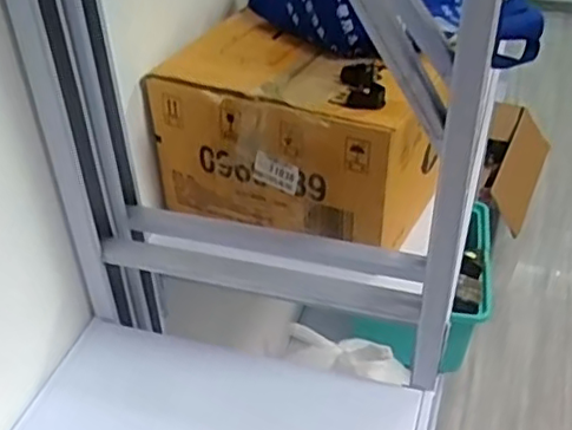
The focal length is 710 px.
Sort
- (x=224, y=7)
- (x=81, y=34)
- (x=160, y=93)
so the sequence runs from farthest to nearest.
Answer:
(x=224, y=7)
(x=160, y=93)
(x=81, y=34)

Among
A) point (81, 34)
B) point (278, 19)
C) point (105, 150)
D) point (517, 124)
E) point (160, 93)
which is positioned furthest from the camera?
point (517, 124)

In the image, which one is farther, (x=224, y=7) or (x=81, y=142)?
(x=224, y=7)

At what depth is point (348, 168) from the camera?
0.815 meters

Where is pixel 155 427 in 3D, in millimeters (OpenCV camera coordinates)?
(-137, 222, 730)

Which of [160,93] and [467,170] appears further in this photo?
[160,93]

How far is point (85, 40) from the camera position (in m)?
0.704

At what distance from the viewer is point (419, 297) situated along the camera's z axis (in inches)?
28.42

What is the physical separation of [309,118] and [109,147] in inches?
8.80

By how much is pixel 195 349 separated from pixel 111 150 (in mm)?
234

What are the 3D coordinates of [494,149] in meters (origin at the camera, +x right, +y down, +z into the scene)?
(0.745, -0.232, 2.564)

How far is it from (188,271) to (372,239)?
0.237 m

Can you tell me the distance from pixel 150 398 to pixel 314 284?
0.691 feet

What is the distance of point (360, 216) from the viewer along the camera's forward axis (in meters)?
0.863

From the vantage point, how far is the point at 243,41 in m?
1.021

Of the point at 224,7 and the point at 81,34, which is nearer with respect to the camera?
the point at 81,34

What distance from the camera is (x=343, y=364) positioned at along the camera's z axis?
1557mm

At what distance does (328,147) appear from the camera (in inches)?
31.94

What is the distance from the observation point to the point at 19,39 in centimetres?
64.9

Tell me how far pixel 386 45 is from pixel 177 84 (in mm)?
380

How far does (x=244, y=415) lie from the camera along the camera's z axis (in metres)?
0.746

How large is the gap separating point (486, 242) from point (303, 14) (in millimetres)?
1117

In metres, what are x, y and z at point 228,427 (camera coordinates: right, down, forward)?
(-0.062, 0.226, 0.743)
